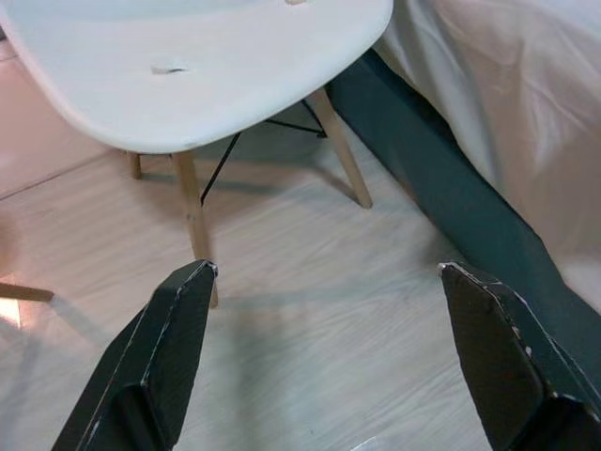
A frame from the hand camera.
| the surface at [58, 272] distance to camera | 816 mm |
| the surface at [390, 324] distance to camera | 714 mm |
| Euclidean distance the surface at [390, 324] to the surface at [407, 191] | 294 mm |
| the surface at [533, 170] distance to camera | 406 mm |
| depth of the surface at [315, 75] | 458 mm |
